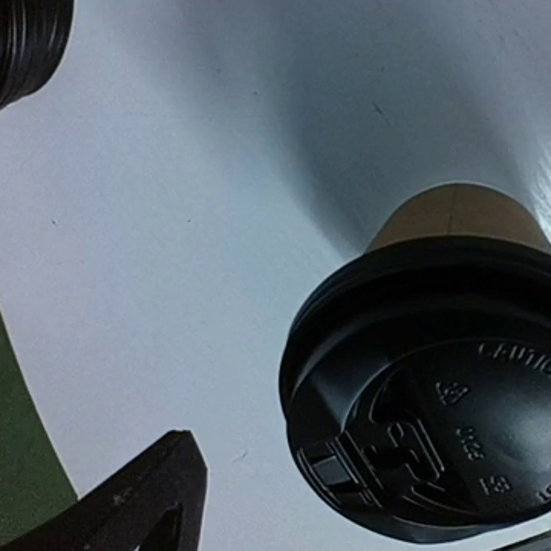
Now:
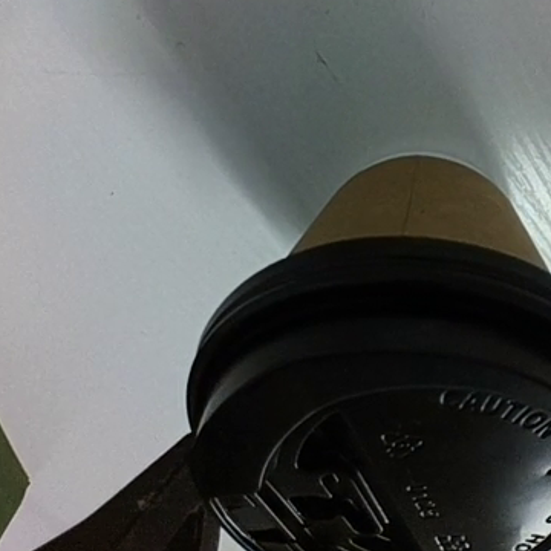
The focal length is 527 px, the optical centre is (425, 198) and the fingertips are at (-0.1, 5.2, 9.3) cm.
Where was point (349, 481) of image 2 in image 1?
[412, 430]
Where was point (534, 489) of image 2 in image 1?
out of view
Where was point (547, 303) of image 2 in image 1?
out of view
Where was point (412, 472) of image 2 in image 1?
[460, 416]
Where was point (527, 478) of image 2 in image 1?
[550, 419]
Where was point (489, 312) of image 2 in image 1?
[518, 293]
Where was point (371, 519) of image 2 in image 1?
[429, 465]
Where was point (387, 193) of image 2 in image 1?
[434, 209]
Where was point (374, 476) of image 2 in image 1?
[431, 425]
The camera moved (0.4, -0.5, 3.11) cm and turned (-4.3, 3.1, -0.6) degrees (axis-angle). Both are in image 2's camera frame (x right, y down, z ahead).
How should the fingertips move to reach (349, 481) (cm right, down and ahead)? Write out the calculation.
Same point in image 1: (412, 430)
Lens distortion: too large to triangulate
Depth by eye ≈ 7.7 cm
Right of the camera ≈ -1.2 cm
Down from the camera ≈ 4.6 cm
From the fingertips = (right, down, depth) - fingertips = (-1.2, 4.6, 7.7) - (-0.1, 5.2, 9.3) = (-1.1, -0.6, -1.6) cm
Is that point where the fingertips would close? maybe
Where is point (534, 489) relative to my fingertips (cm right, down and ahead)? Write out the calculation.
Same point in image 1: out of view, so can't triangulate
Depth by eye ≈ 7.8 cm
Right of the camera ≈ 1.8 cm
Down from the camera ≈ 4.9 cm
From the fingertips = (right, down, depth) - fingertips = (1.8, 4.9, 7.8) - (-0.1, 5.2, 9.3) = (1.9, -0.3, -1.5) cm
Is that point where the fingertips would close? yes
